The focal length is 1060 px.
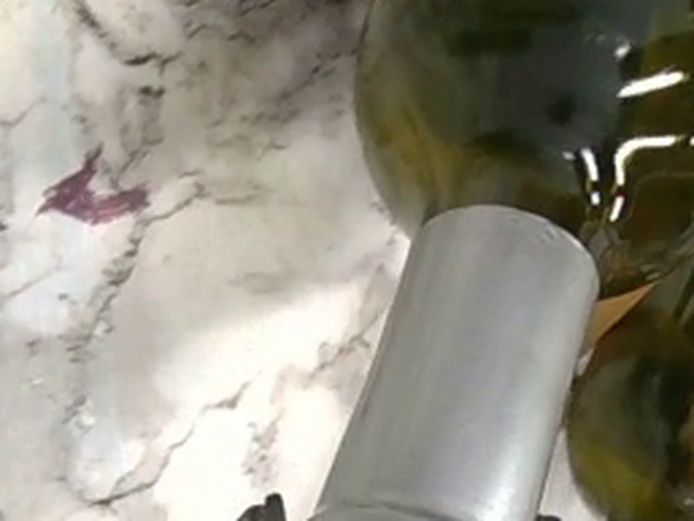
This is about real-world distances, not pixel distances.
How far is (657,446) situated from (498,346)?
15.9 cm

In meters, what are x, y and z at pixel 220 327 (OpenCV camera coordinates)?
(-0.029, 0.016, 0.250)

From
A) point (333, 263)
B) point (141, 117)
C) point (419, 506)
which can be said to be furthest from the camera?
point (333, 263)

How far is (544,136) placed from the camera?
158 millimetres

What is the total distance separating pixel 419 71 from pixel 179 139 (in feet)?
0.284

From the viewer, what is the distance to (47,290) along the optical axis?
208mm

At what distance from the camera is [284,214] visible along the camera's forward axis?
0.893 ft

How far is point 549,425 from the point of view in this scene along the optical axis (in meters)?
0.137

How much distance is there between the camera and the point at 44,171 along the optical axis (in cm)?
20.9

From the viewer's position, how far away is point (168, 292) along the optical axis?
236 millimetres

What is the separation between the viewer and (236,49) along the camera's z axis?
0.257m

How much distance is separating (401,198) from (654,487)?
0.478 ft

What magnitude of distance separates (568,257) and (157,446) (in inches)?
4.57

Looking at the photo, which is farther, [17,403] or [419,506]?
[17,403]

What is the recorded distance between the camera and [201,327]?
0.245 meters

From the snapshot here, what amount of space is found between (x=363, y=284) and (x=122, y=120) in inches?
3.82

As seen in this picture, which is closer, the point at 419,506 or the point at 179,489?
the point at 419,506

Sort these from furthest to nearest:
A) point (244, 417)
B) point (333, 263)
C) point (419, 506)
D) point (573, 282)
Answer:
1. point (333, 263)
2. point (244, 417)
3. point (573, 282)
4. point (419, 506)

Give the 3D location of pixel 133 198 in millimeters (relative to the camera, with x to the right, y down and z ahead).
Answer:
(-43, -12, 228)

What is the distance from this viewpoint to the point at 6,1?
0.203 m

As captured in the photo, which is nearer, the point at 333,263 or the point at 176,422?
the point at 176,422

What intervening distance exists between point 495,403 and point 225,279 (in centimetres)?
12.9

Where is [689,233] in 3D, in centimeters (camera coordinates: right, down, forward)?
(5.6, -0.4, 17.1)
